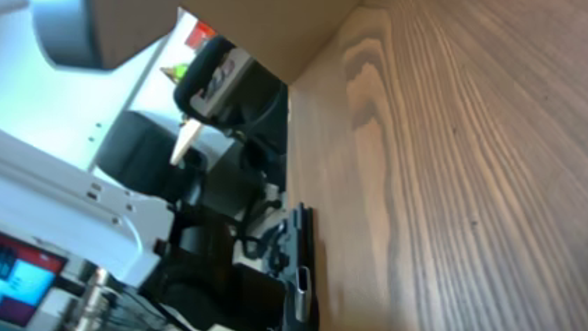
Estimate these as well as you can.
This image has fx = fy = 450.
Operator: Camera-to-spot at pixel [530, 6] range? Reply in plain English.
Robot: Maybe 15.8 in.
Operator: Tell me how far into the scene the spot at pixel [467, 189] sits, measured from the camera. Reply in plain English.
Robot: 13.8 in, roughly.
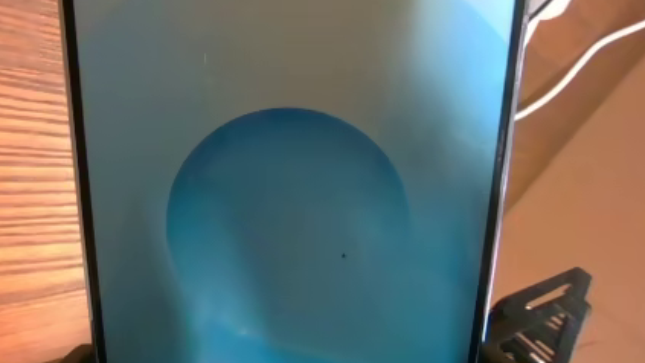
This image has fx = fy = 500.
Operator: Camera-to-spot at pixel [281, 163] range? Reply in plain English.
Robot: Maybe 3.3 in.
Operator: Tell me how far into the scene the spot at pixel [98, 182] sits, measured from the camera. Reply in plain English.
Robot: 3.1 in, roughly.
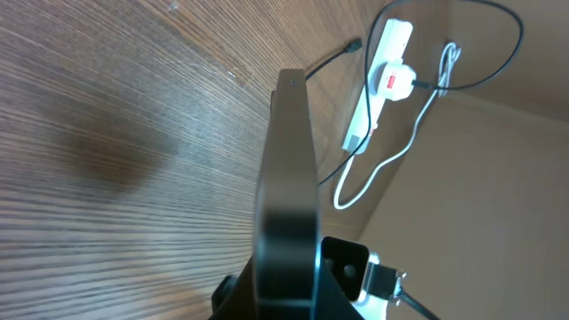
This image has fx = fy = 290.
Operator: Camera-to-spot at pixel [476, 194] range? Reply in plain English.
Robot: Maybe 31.1 in.
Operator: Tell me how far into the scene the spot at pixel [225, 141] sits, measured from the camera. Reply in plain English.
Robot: 10.3 in, roughly.
